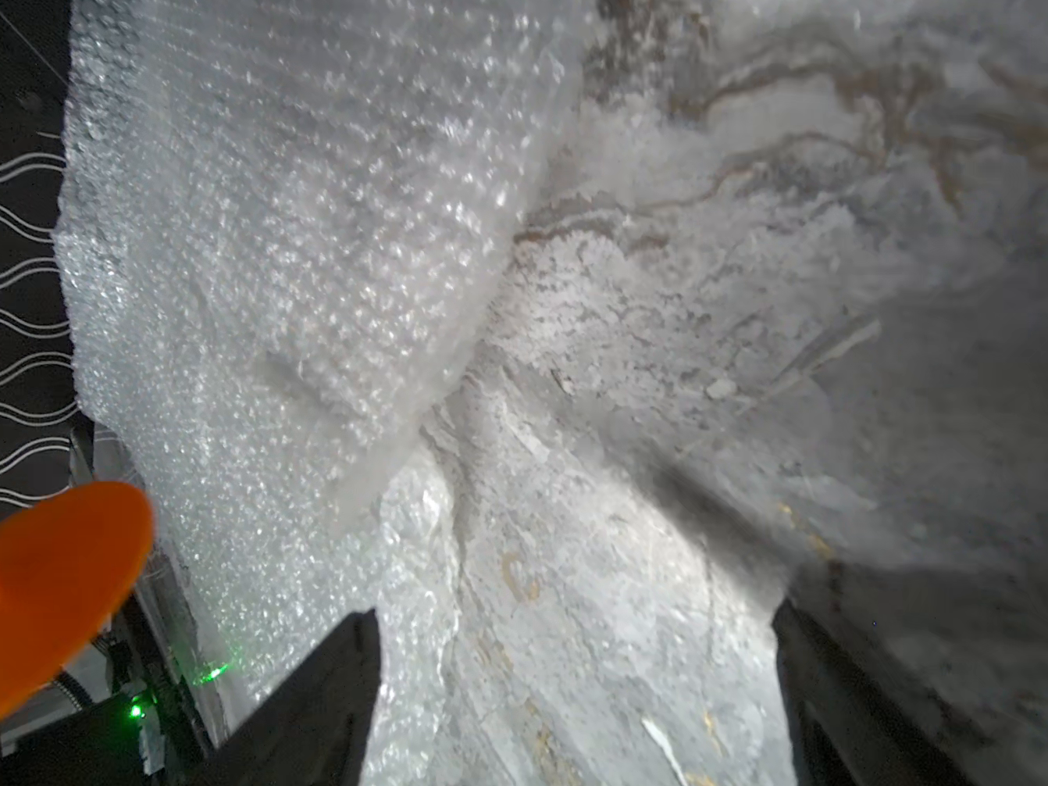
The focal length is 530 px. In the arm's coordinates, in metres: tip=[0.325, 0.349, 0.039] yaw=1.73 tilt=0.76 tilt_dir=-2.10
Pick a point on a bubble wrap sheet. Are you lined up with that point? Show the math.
Bubble wrap sheet: pixel (319, 110)
Spot straight below the gripper: (661, 590)
Offset right in the image ≈ -0.129 m
Offset up in the image ≈ 0.127 m
Image right, in the arm's axes = (cos(yaw), sin(yaw)) = (cos(1.73), sin(1.73)) = (-0.159, 0.987)
Image up, in the arm's axes = (-sin(yaw), cos(yaw)) = (-0.987, -0.159)
Move = offset right × image right + offset up × image up = -0.129 × (-0.159, 0.987) + 0.127 × (-0.987, -0.159) = (-0.105, -0.148) m
Goal = tip + move = (0.325, 0.349) + (-0.105, -0.148) = (0.220, 0.201) m
Distance to move = √((-0.105)² + (-0.148)²) = 0.181 m
Lined up (within 0.02 m)? 0.181 ≥ 0.02, so no
